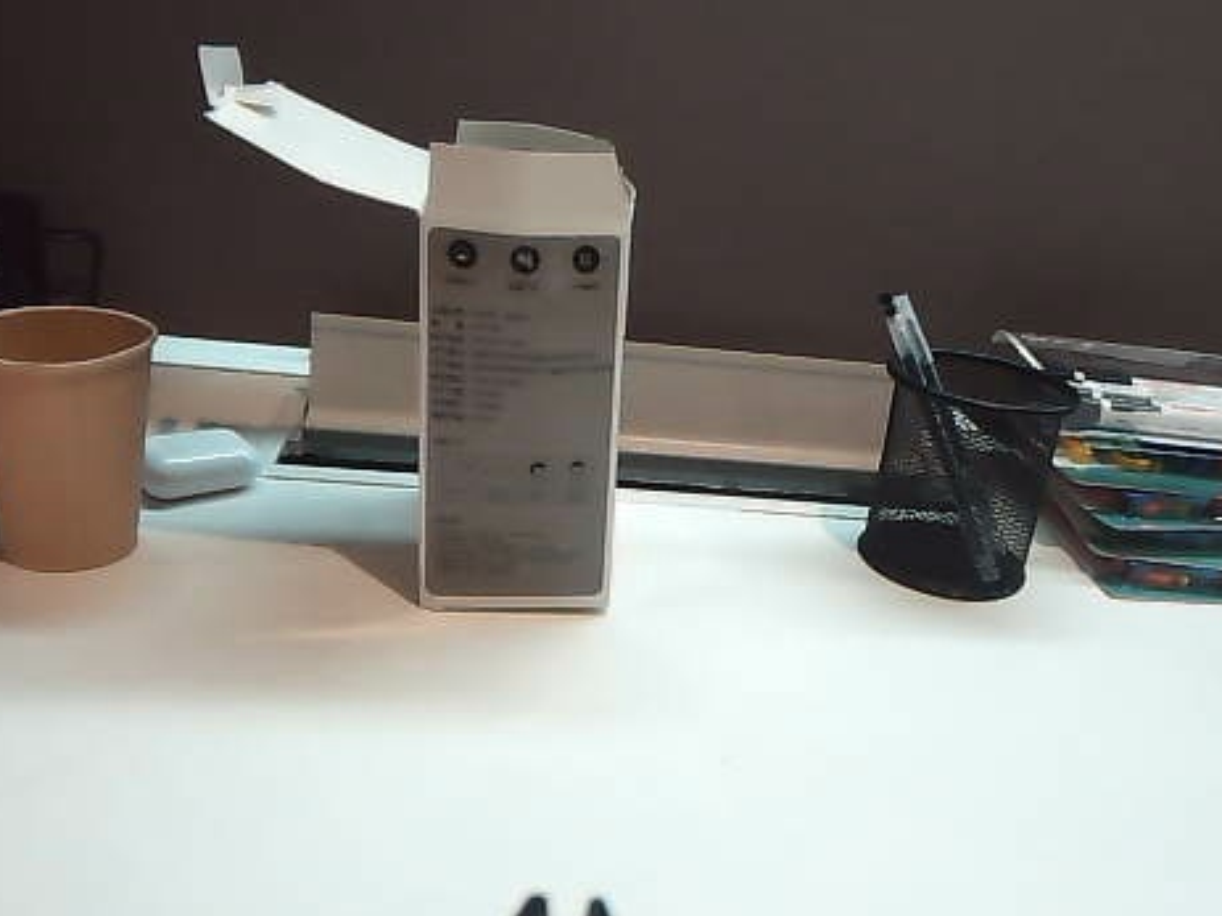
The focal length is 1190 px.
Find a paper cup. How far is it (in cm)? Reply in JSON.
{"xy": [54, 434], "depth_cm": 46.7}
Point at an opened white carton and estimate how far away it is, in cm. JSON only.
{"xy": [518, 373], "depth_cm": 46.4}
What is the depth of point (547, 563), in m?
0.502
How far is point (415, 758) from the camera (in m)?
0.407
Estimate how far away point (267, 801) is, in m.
0.380
